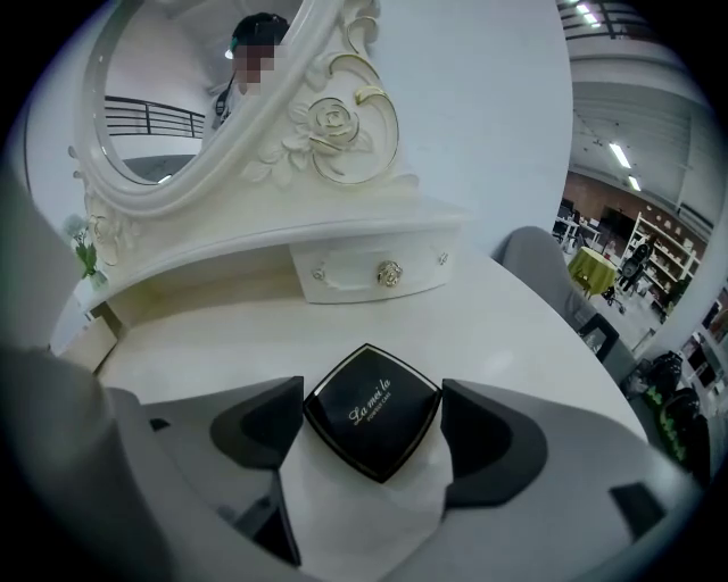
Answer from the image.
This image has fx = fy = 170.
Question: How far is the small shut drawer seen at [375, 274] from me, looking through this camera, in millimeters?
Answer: The small shut drawer seen at [375, 274] lies at roughly 157 mm from the camera.

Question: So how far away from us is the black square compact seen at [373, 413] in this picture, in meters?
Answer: The depth of the black square compact seen at [373, 413] is 0.087 m.

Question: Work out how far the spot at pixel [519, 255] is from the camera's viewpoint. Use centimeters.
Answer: Along the camera's viewing axis, the spot at pixel [519, 255] is 33.8 cm out.

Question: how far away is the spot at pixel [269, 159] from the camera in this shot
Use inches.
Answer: In camera coordinates, the spot at pixel [269, 159] has a depth of 6.6 in.

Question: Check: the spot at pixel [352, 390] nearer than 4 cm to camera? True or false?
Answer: False

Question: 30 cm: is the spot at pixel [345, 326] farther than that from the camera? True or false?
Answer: False

